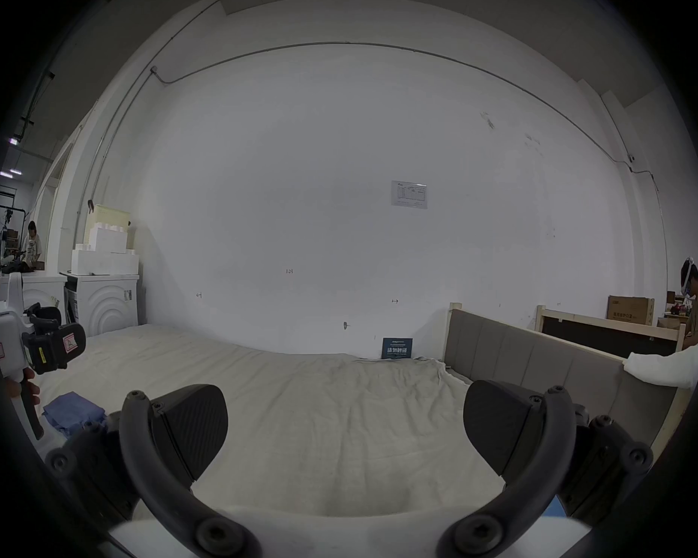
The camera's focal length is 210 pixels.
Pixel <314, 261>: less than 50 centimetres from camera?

nope

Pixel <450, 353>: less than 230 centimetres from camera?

yep

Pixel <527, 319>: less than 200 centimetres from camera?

yep

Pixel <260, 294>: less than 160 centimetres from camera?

yep

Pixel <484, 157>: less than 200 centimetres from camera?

yep

